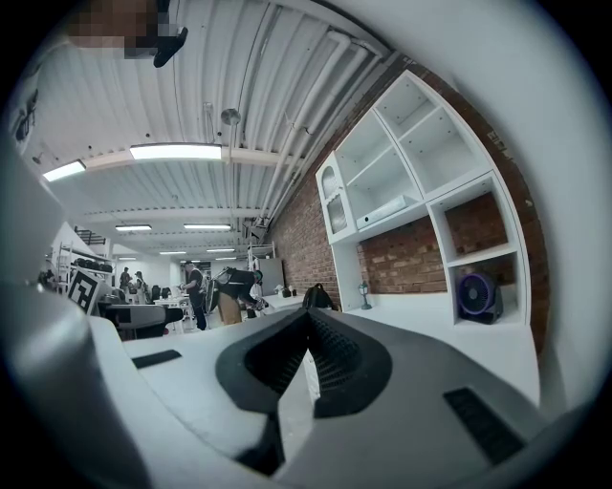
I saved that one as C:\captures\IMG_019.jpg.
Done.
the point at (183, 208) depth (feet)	10
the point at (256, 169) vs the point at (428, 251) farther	point at (256, 169)
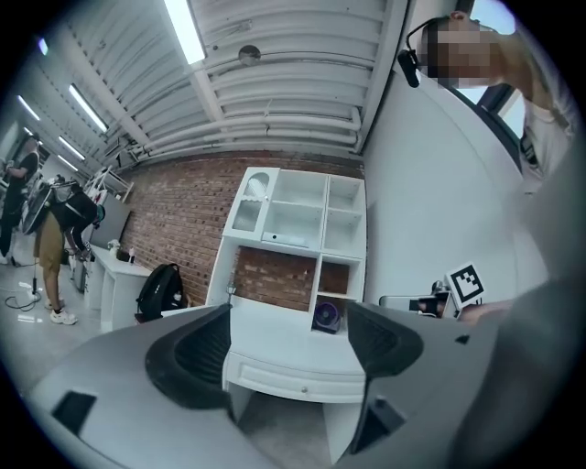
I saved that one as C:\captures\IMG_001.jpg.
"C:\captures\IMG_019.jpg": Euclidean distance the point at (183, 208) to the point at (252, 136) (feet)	10
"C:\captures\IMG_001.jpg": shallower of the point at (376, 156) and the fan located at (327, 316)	fan located at (327, 316)
